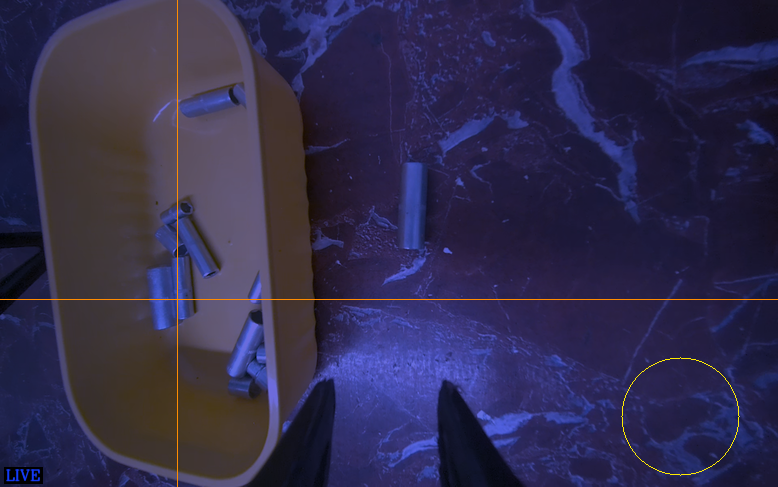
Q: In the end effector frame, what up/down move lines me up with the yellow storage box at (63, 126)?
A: I'd say 7.0 cm up.
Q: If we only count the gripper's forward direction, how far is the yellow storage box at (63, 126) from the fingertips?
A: It's 12.4 cm.
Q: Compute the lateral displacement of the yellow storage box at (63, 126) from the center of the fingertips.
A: For the yellow storage box at (63, 126): 20.9 cm left.
